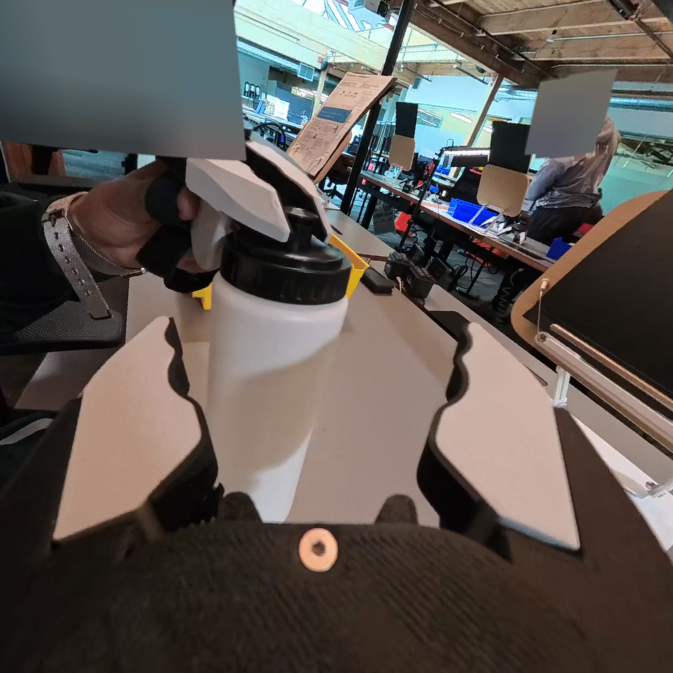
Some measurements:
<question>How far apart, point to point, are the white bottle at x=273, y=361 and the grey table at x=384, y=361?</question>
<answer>I'd say 392 mm.</answer>
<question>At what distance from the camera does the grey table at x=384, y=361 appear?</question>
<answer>525 mm, roughly.</answer>
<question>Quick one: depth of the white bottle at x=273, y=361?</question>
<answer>It's about 149 mm away.</answer>
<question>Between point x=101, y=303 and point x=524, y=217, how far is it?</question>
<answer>Just about 2350 mm.</answer>
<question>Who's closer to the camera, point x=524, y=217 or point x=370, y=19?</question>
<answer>Point x=524, y=217 is closest.</answer>
